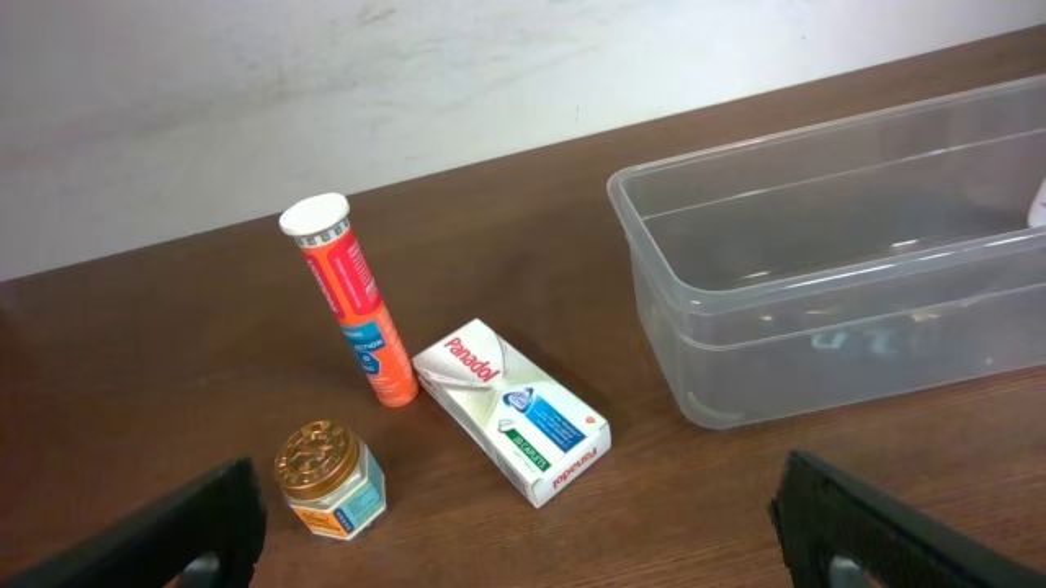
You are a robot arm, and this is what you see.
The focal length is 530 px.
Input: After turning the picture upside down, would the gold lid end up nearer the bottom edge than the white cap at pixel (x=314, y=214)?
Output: no
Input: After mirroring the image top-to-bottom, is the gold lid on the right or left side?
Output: left
